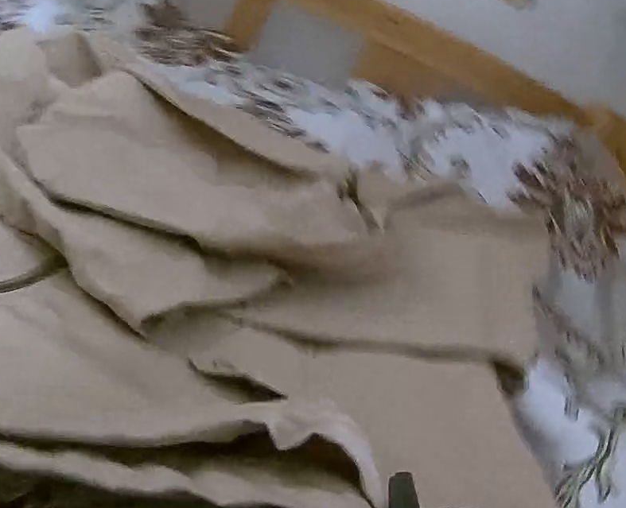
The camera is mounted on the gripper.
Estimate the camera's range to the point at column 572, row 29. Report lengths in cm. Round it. 78 centimeters.
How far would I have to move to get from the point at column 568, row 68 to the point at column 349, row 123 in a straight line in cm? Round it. 39 centimeters.
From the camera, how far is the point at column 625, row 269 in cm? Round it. 55 centimeters.
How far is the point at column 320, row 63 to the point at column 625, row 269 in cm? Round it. 49 centimeters.
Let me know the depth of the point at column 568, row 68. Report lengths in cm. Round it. 80 centimeters.
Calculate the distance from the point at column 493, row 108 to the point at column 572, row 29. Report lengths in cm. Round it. 22 centimeters.
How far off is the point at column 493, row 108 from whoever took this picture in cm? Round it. 72 centimeters.
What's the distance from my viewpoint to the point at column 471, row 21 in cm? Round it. 80 centimeters.
